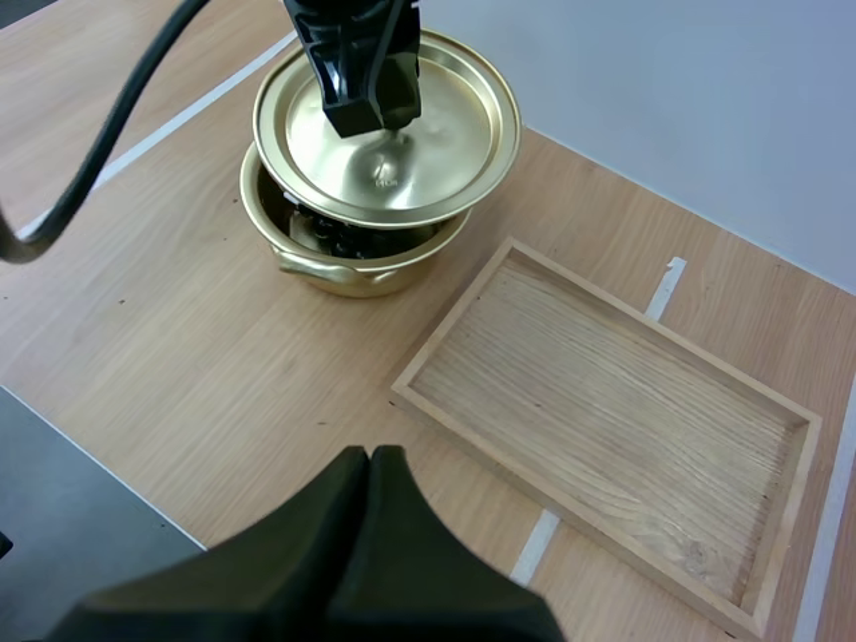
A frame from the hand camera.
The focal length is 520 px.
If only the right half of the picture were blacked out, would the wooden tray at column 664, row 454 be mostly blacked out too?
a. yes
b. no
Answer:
a
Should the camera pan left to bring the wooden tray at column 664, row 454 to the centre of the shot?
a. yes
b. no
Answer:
b
